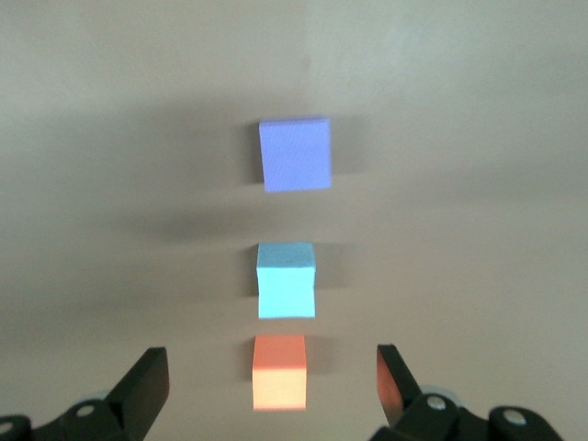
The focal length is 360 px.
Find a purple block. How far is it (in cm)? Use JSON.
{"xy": [294, 152], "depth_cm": 30.5}
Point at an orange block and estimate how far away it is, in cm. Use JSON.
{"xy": [277, 372], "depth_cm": 39.7}
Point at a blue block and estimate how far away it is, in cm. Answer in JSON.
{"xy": [286, 280], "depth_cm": 34.8}
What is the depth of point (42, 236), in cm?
38.6
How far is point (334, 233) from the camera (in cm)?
39.8
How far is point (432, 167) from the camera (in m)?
0.372
